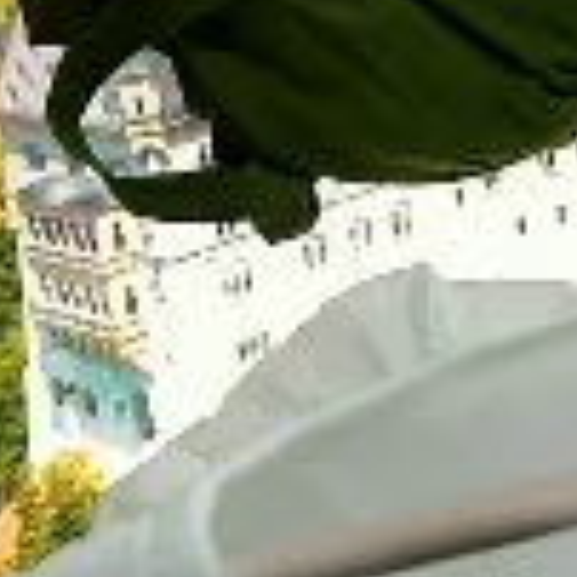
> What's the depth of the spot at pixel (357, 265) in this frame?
64.0 cm
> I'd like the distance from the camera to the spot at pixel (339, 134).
63.1 cm
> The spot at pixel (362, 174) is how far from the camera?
64.2 cm
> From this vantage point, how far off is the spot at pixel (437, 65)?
61.4 cm
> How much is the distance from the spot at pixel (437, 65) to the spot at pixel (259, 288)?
12.8 cm
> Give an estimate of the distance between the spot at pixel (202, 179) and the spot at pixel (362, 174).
7.5 cm
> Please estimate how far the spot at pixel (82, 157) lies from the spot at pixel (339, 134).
12.6 cm
